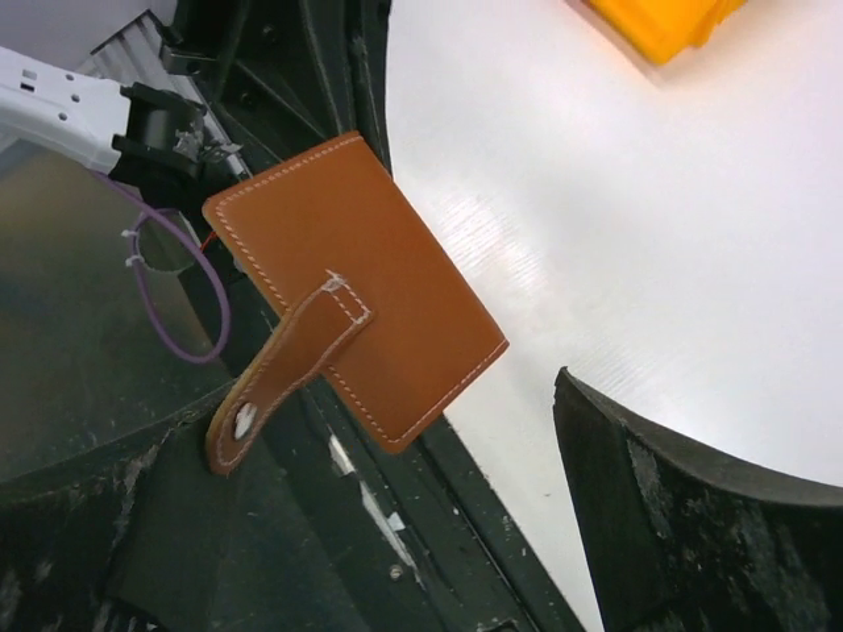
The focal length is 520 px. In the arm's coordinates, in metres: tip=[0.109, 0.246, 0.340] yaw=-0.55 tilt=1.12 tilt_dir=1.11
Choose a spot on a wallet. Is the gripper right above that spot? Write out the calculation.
Wallet: pixel (382, 316)
Where the gripper would land: (428, 398)
Error right in the image ≈ -0.015 m
Error up in the image ≈ 0.030 m
Image right, in the arm's axes = (cos(yaw), sin(yaw)) = (cos(-0.55), sin(-0.55)) = (0.853, -0.523)
Image up, in the arm's axes = (-sin(yaw), cos(yaw)) = (0.523, 0.853)
Move = error right * image right + error up * image up = -0.015 * (0.853, -0.523) + 0.030 * (0.523, 0.853) = (0.003, 0.033) m
Goal = tip + move = (0.109, 0.246) + (0.003, 0.033) = (0.112, 0.279) m
Length of the move = sqrt(0.003^2 + 0.033^2) = 0.033 m
Lined up (within 0.02 m)? 0.033 >= 0.02, so no
